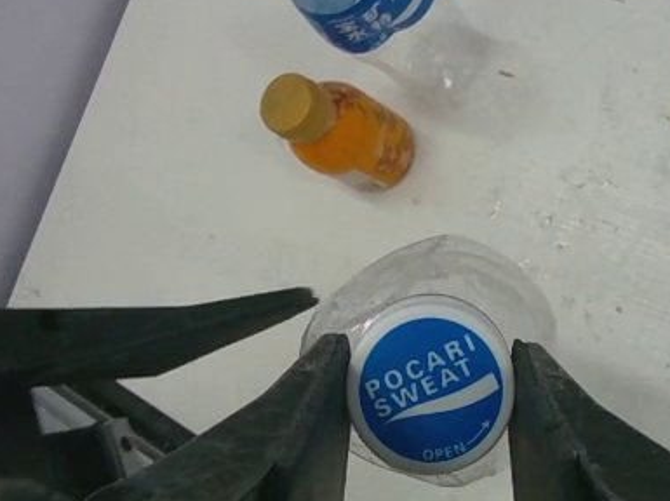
After mirroring the image left-to-right, which would appear higher, the blue-and-white bottle cap near <430, 381> or the small orange bottle near <343, 129>?
the small orange bottle
If someone denied that the small orange bottle near <343, 129> is nearer the camera than the blue-and-white bottle cap near <430, 381>, would they be right or wrong?
right
Suppose a laser rangefinder on the camera measures both. Which reflection returns sooner, the small orange bottle near <343, 129> or the blue-and-white bottle cap near <430, 381>?
the blue-and-white bottle cap
